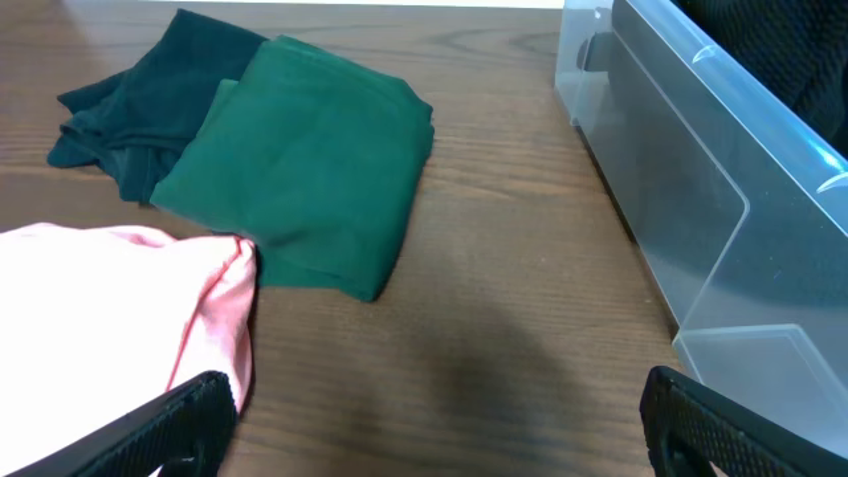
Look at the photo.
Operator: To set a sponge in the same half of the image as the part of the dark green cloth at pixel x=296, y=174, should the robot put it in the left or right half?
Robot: Left.
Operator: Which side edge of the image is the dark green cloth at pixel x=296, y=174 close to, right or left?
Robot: Left.
